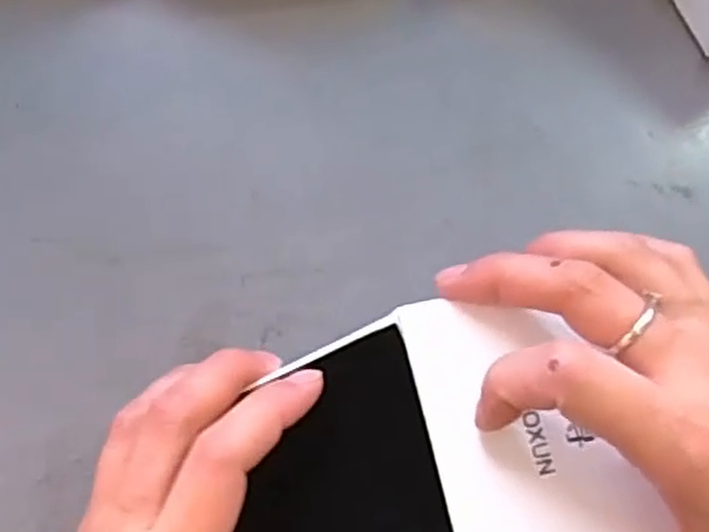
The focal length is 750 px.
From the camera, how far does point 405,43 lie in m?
0.334

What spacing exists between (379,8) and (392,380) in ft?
0.565

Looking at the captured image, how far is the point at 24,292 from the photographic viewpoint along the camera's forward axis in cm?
29.0

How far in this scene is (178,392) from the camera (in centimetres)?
23.6

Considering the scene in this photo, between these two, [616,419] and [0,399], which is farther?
[0,399]

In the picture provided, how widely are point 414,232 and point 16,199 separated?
0.545 ft

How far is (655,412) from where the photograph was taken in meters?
0.218

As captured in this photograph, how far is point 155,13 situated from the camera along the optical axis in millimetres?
337

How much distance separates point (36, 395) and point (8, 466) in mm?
27

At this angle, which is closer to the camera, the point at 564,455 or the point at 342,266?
the point at 564,455

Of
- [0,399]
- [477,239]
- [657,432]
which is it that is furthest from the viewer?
[477,239]

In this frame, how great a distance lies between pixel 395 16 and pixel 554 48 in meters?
0.073

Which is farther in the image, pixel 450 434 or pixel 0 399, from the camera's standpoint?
pixel 0 399

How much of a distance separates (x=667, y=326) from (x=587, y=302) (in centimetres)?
2.5

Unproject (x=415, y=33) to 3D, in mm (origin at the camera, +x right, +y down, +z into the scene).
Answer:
(28, -107, 336)

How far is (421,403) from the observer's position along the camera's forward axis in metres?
0.257

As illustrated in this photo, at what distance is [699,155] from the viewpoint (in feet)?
1.113

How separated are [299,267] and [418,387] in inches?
3.12

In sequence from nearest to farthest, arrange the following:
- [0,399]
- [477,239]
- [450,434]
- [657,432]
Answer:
[657,432], [450,434], [0,399], [477,239]

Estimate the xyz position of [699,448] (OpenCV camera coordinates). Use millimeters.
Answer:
(93, 49, 216)

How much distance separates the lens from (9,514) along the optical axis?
0.897ft

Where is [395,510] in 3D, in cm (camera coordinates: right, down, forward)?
(1.4, 8.4, 27.2)

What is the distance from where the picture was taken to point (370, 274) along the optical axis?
1.023 ft
